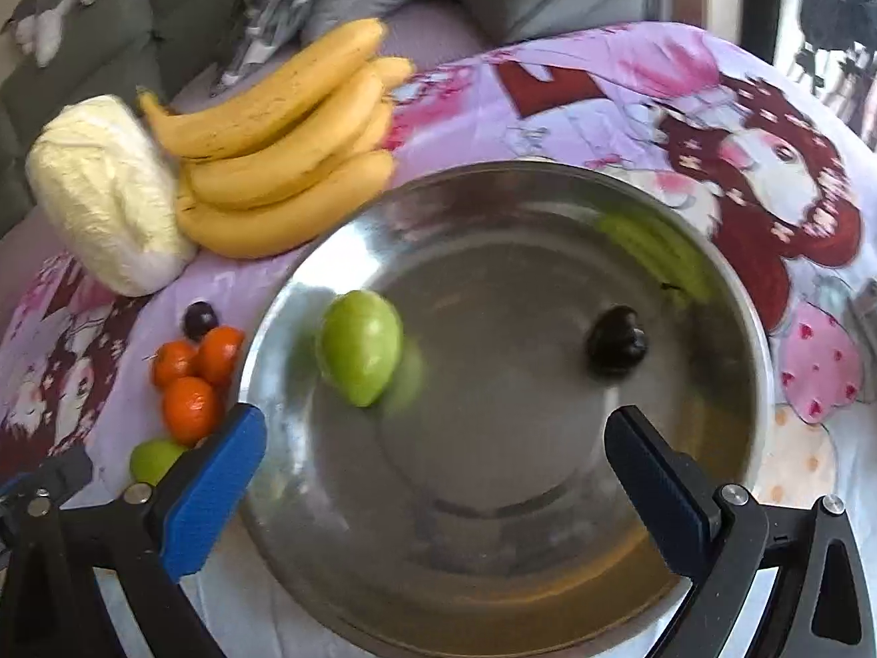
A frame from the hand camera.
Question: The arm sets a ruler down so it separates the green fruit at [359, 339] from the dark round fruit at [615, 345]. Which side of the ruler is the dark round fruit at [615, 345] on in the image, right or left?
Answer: Right

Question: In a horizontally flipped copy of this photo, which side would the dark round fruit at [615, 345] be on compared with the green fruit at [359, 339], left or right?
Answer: Left

